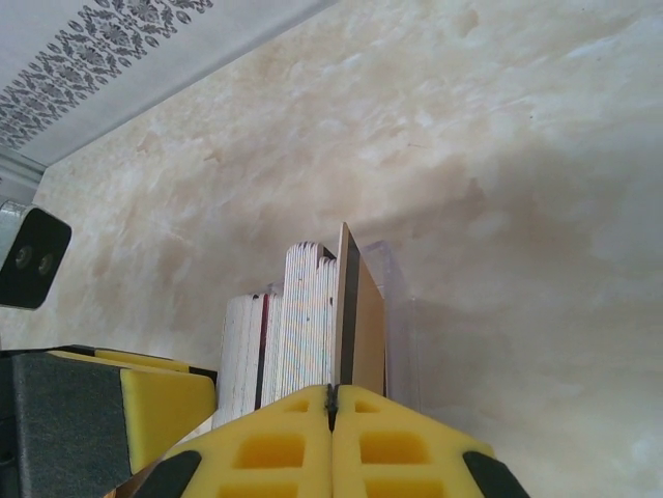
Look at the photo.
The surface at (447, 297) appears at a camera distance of 18.6 cm.
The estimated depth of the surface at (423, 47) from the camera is 25.1 cm.
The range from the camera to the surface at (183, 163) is 38.9 cm.
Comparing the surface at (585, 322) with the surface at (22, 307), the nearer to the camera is the surface at (585, 322).
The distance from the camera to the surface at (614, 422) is 13.6 cm.
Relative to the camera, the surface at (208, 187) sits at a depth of 34.6 cm.
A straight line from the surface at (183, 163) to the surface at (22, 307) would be 23.8 cm long.
